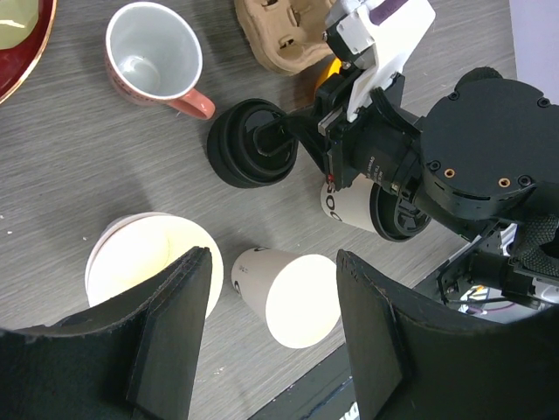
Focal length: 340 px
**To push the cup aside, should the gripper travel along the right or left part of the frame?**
Left.

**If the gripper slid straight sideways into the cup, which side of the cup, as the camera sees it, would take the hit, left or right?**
Right.

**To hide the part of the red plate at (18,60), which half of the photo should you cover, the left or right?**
Left.

